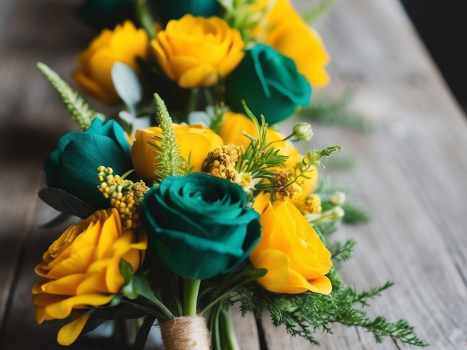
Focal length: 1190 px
Looking through the camera, the green foliage at pixel (324, 311) is about fifty-one centimetres away.
The yellow ranunculus at pixel (85, 270) sits forty-eight centimetres from the camera.
The twine wrap appears at a camera distance of fifty-one centimetres.
Along the camera's viewing axis, pixel (455, 314) is sixty centimetres out.
Pixel (206, 199) sits forty-eight centimetres from the camera.
